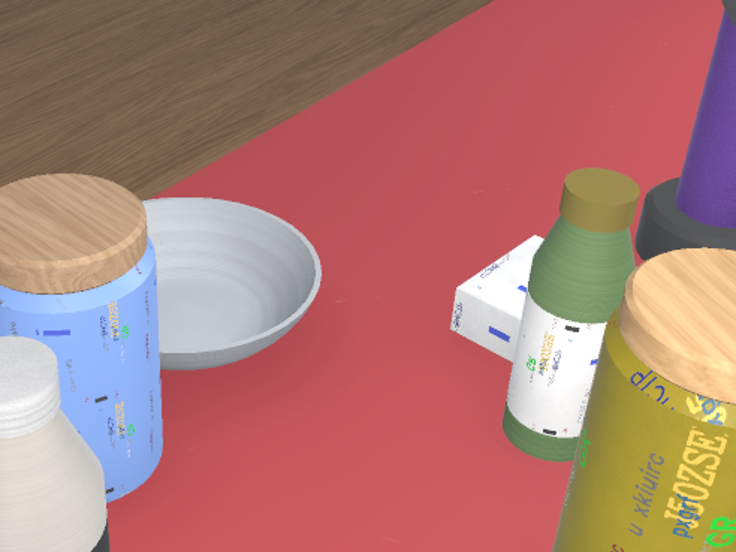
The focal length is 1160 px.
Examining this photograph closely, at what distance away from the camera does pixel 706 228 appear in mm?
645

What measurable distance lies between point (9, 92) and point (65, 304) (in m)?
2.286

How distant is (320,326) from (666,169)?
0.294 m

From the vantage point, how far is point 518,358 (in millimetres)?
521

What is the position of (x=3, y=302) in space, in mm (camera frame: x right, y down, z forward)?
(-135, 10, 420)

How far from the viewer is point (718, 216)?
644 mm

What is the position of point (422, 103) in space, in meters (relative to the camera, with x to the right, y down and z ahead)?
(0.039, -0.123, 0.831)

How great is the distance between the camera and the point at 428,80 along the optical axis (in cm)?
86.5

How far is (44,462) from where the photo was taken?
328mm

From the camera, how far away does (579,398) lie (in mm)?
512

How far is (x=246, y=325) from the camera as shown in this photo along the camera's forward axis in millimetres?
593

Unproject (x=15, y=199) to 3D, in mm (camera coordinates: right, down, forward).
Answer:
(-138, -30, 445)

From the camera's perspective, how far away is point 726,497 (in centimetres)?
37.5

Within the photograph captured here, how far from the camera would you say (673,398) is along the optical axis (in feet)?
1.198
